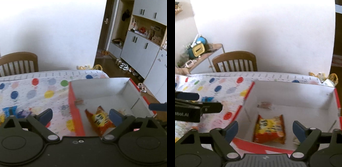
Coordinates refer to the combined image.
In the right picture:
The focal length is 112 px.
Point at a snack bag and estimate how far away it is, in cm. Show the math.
Position in the image: (269, 129)
Edges: (254, 128), (285, 129)
Apparent span = sqrt((285 - 254)^2 + (129 - 128)^2) = 31 px
Actual span: about 8.3 cm
Depth = focal length * actual span / apparent span = 112 * 8.3 / 31 = 30.0 cm
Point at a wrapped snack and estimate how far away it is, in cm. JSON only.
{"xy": [265, 104], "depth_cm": 42.2}
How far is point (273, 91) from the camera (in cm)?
37.8
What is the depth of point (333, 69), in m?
1.873
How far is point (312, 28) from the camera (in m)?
0.851
